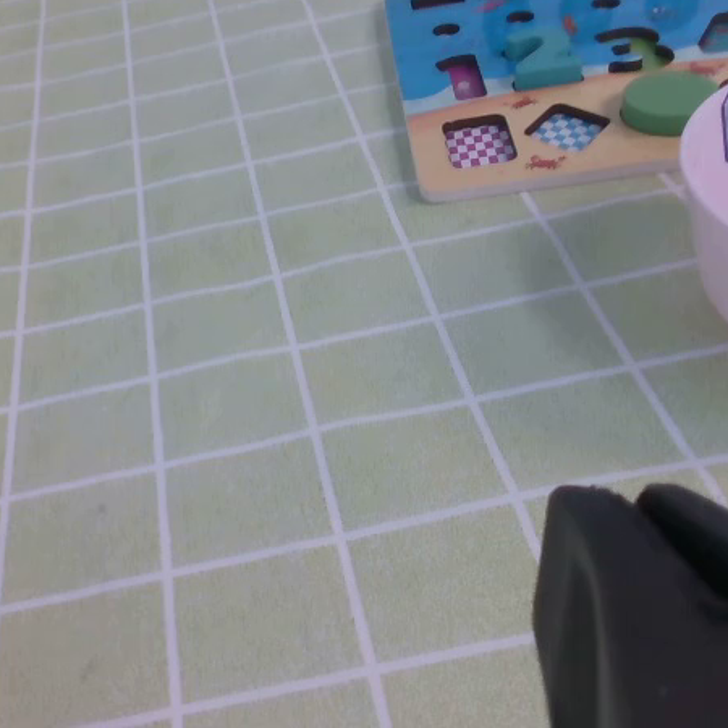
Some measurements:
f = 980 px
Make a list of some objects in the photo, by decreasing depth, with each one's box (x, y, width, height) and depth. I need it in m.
green puzzle piece: [505, 28, 77, 63], 0.416 m
green puzzle piece: [621, 71, 96, 65], 0.375 m

